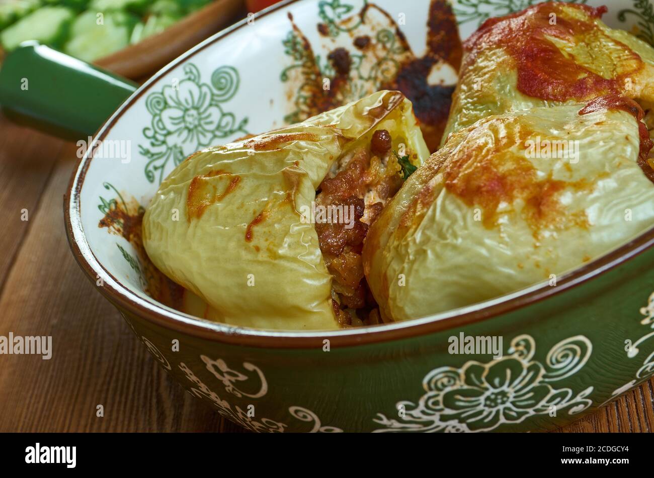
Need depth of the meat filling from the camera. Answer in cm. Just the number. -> 33.9
